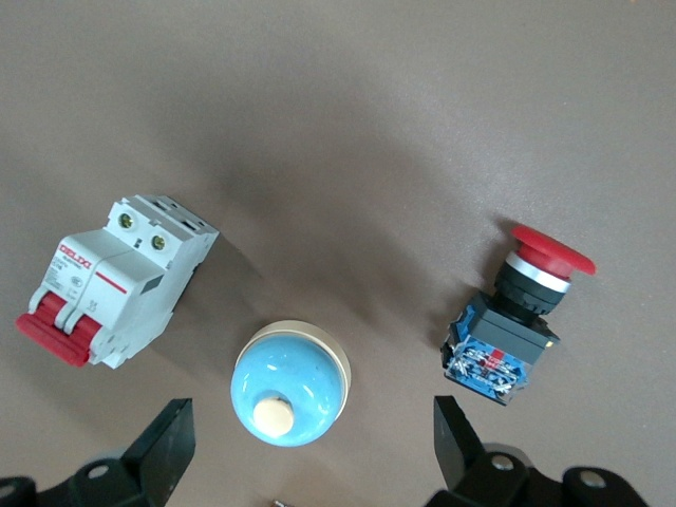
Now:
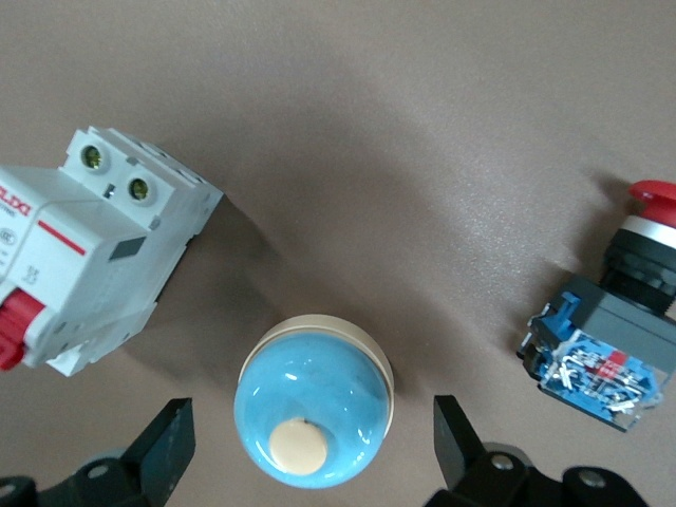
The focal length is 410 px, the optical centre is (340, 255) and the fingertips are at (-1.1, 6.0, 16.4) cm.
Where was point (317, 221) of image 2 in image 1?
[289, 251]
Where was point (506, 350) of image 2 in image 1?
[431, 345]
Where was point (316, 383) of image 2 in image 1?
[289, 372]
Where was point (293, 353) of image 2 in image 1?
[272, 350]
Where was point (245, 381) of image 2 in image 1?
[239, 369]
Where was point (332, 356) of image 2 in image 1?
[300, 352]
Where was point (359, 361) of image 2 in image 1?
[320, 356]
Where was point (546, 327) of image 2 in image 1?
[457, 331]
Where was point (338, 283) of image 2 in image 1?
[306, 296]
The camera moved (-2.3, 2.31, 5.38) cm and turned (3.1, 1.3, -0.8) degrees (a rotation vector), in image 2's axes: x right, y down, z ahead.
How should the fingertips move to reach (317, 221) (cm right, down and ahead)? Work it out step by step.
Same point in image 1: (289, 251)
Lens distortion: small
Corrected for the turn = (289, 251) rotated by (-3.1, -1.3, 0.8) degrees = (279, 272)
Parallax in y = 272 − 221 = 51 px
Pixels from centre = 272 − 255 = 17 px
Depth = (focal length × move down − pixels from centre × move ahead) / parallax = (410 × 2.31 − 17 × 5.38) / 51 = (947.1 − 91.46) / 51 = 855.64 / 51 = 16.8 cm
Right of the camera = (x − centre x) × depth / focal length = (317 − 340) × 16.8 / 410 = -0.9 cm
Down from the camera = (y − centre y) × depth / focal length = (221 − 255) × 16.8 / 410 = -1.4 cm
Offset = (right, down, depth) − fingertips = (-0.9, -1.4, 16.8) − (-1.1, 6.0, 16.4) = (0.2, -7.4, 0.4) cm
Between the fingers? no
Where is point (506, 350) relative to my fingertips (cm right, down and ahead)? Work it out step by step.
Same point in image 1: (431, 345)
Lens distortion: small
Corrected for the turn = (431, 345) rotated by (-3.1, -1.3, 0.8) degrees = (421, 369)
Parallax in x = 421 − 506 = -85 px
Pixels from centre = 421 − 340 = 81 px
Depth = (focal length × move right − pixels from centre × move ahead) / parallax = (410 × (-2.3) − 81 × 5.38) / (-85) = (-943 − 435.78) / (-85) = -1378.78 / (-85) = 16.2 cm
Right of the camera = (x − centre x) × depth / focal length = (506 − 340) × 16.2 / 410 = 6.6 cm
Down from the camera = (y − centre y) × depth / focal length = (350 − 255) × 16.2 / 410 = 3.8 cm
Offset = (right, down, depth) − fingertips = (6.6, 3.8, 16.2) − (-1.1, 6.0, 16.4) = (7.7, -2.2, -0.2) cm
Between the fingers? no
